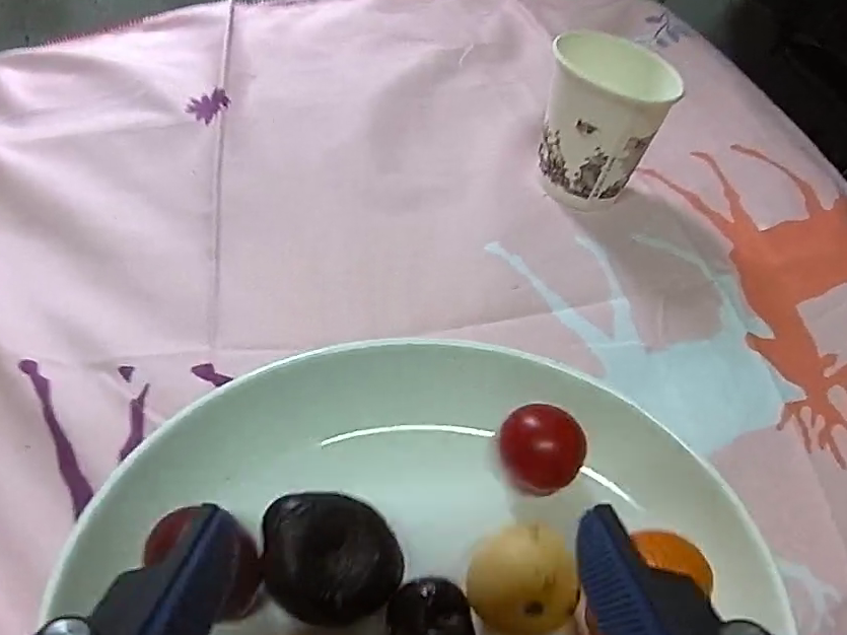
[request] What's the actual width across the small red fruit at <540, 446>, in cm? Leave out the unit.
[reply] 3.2
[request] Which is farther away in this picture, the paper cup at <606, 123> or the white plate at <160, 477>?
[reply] paper cup
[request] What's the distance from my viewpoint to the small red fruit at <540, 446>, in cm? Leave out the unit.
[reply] 20.8
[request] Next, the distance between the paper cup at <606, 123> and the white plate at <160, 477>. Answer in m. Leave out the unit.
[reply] 0.256
